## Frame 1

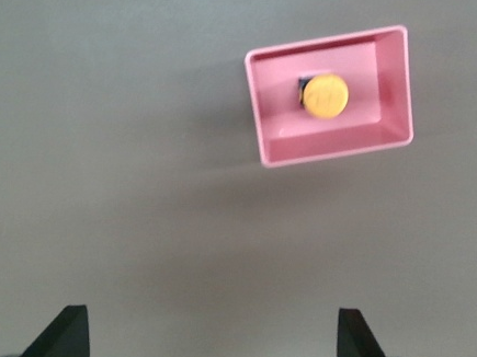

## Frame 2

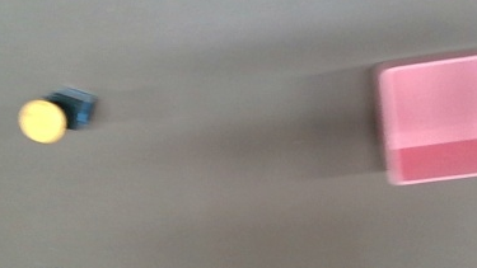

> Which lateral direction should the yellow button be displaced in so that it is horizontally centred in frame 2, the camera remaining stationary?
right
